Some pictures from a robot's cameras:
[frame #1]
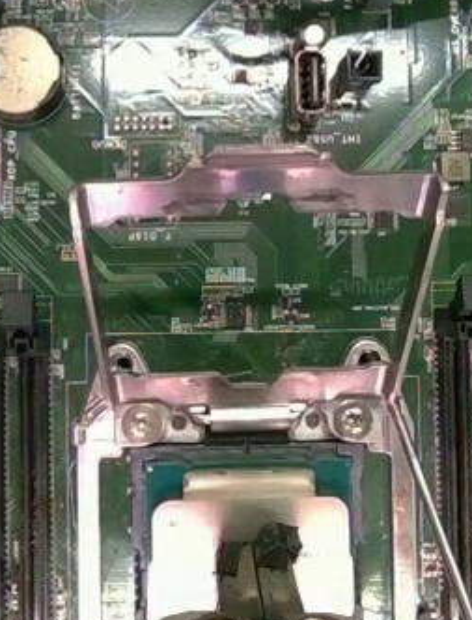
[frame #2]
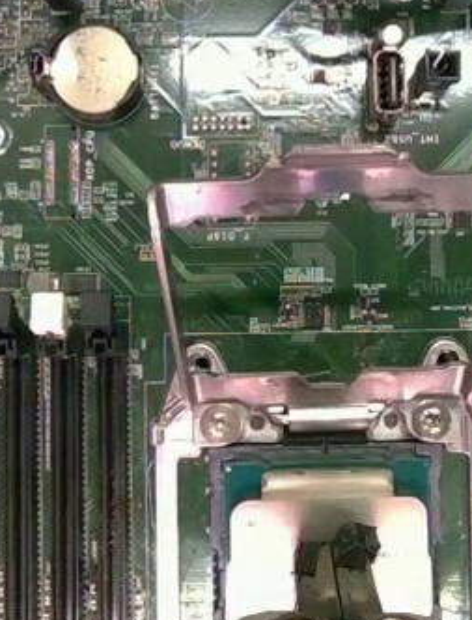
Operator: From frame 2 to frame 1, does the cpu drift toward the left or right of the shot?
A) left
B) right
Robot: A
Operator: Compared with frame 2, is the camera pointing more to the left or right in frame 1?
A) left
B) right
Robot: B
